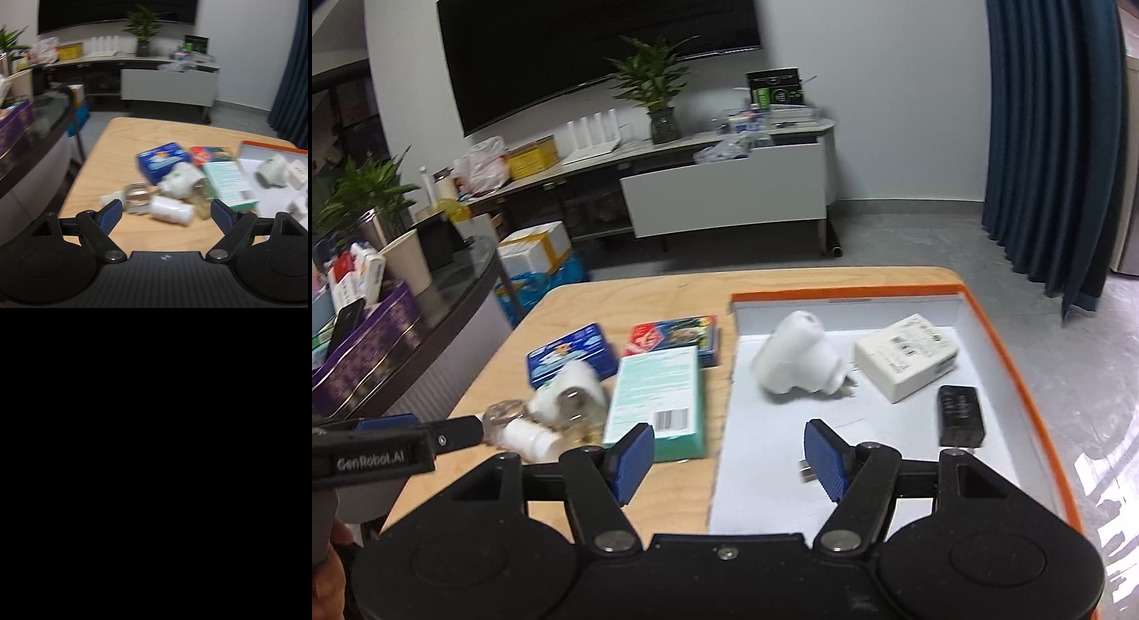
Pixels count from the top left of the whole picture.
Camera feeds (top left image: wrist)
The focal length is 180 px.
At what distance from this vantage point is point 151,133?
43.9 centimetres

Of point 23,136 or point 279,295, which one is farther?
point 23,136

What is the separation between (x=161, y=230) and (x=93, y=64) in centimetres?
123.9

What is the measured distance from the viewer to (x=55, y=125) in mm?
346

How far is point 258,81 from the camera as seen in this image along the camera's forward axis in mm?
1389

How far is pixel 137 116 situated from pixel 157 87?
33.2 cm

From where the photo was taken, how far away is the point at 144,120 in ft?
1.603

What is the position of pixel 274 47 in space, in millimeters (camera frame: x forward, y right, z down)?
(1115, 1075, -1008)

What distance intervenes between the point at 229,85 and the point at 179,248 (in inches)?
63.99

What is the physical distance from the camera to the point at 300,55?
2.958ft

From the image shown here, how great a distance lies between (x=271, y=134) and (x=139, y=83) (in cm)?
118.8

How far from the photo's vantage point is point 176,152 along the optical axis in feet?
1.082

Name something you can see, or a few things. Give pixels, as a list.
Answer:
- clear glass bottle [136,195]

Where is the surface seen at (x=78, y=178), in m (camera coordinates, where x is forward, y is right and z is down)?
(0.308, -0.142, 0.045)

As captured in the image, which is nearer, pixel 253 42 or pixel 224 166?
pixel 224 166

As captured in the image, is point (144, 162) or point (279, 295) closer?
point (279, 295)

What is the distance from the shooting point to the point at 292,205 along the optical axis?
9.51 inches

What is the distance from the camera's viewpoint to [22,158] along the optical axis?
10.16 inches
